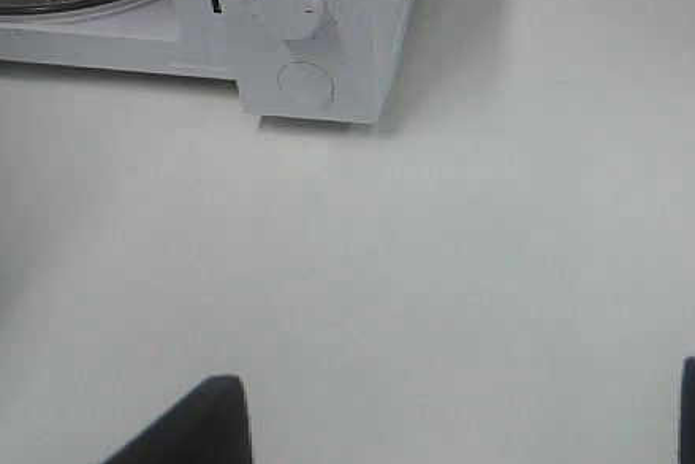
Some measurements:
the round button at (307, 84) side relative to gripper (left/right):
left
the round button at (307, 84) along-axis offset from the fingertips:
400 mm
